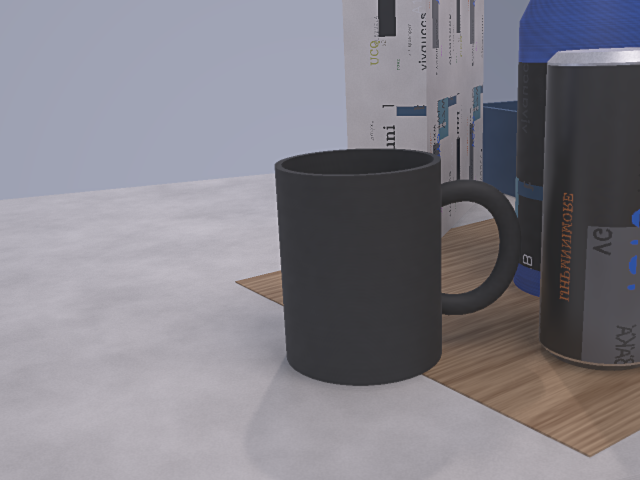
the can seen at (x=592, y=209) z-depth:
30.3 centimetres
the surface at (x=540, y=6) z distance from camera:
38.2 centimetres
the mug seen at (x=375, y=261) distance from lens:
30.5 centimetres
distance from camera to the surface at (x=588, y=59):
29.1 centimetres
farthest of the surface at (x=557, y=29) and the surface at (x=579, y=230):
the surface at (x=557, y=29)
